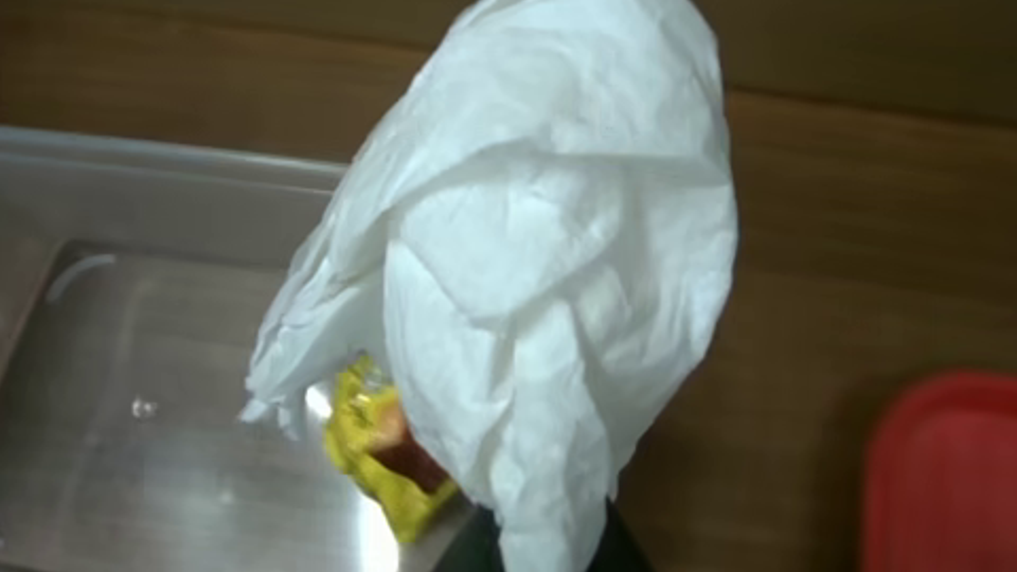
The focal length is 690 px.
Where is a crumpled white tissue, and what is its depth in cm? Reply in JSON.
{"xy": [541, 240], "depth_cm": 7.6}
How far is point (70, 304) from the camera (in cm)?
35.3
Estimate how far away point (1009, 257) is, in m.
0.321
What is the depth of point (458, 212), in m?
0.078
